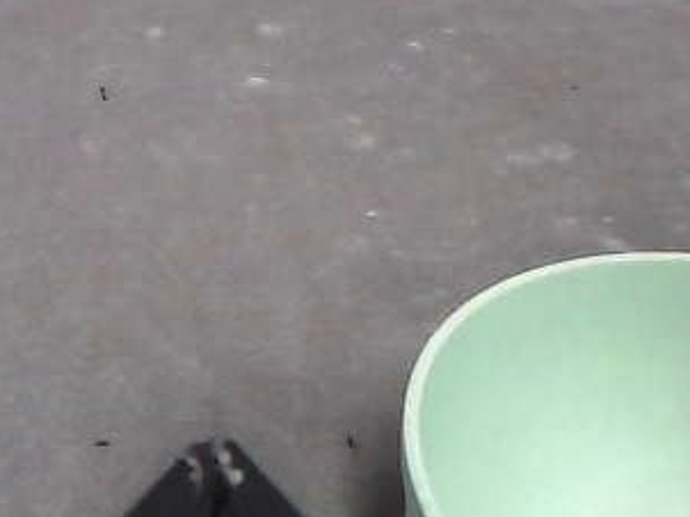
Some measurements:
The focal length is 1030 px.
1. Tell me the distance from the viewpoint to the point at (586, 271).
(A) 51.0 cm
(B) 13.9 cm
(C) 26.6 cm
C
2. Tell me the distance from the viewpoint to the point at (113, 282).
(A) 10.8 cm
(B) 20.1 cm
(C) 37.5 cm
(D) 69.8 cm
C
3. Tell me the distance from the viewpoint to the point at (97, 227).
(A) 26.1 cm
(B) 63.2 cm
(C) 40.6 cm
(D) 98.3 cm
C
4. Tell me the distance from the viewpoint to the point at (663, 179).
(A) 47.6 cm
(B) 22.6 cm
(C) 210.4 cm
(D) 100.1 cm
A
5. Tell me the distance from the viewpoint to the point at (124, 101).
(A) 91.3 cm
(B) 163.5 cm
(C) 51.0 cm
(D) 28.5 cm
C
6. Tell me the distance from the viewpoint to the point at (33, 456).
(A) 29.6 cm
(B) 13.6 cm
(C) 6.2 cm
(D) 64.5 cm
A
